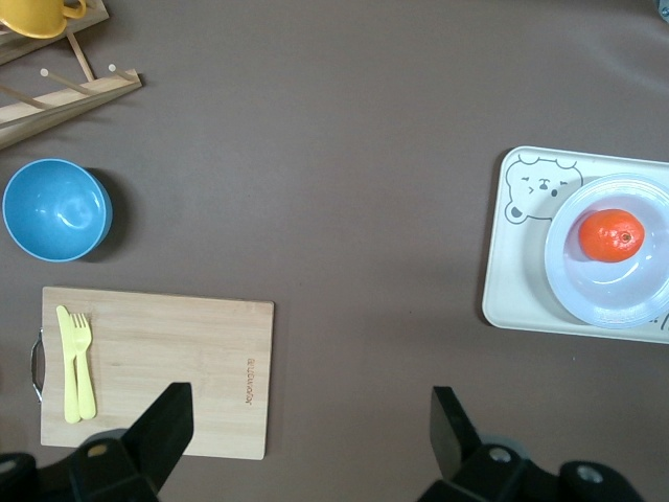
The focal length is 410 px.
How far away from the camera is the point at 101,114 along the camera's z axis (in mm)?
570

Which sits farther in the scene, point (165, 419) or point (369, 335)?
point (369, 335)

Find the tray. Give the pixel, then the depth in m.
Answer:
(513, 283), 0.600 m

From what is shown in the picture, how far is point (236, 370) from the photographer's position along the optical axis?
0.591m

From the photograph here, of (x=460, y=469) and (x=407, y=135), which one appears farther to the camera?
(x=407, y=135)

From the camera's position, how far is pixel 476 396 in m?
0.616

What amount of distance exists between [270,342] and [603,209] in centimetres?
51.6

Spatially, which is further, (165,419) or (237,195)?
(237,195)

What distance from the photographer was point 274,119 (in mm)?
576

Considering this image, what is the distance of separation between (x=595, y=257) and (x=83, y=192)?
0.726 metres

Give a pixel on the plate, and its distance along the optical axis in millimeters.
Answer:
(616, 299), 605 millimeters

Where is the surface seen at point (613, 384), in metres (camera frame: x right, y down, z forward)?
(0.424, 0.199, 0.619)

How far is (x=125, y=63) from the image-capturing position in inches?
22.24

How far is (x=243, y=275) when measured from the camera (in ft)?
1.944

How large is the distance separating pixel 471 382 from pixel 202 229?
46.3 centimetres

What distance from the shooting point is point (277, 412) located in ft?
2.003

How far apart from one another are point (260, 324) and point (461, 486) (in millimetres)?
519

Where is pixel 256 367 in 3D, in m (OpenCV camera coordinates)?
(-0.119, 0.164, 0.592)

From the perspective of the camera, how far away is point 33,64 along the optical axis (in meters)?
0.564
